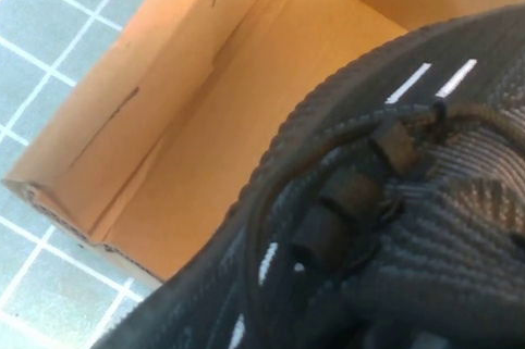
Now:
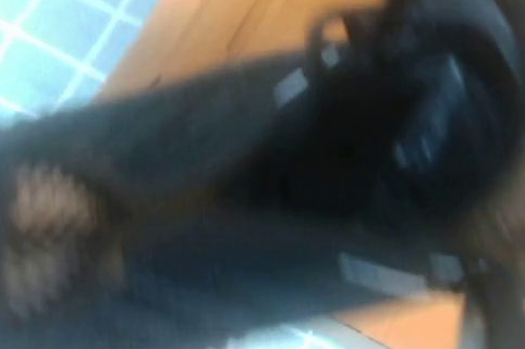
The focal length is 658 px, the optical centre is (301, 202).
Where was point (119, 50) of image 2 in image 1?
[93, 56]
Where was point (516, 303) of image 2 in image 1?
on the gripper
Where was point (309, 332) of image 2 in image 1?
out of view
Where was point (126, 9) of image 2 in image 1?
[105, 12]
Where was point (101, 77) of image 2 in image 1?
[71, 84]
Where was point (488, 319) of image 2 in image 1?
on the gripper
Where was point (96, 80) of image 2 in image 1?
[65, 87]
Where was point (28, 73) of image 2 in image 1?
out of view
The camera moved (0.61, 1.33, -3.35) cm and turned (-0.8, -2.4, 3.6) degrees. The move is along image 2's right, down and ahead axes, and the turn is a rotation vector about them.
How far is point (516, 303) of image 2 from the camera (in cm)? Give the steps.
Same point in image 1: it moves with the camera, so can't triangulate
Estimated depth ~ 10.3 cm
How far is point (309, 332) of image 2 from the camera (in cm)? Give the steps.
Same point in image 1: out of view, so can't triangulate
Estimated depth ~ 39.2 cm
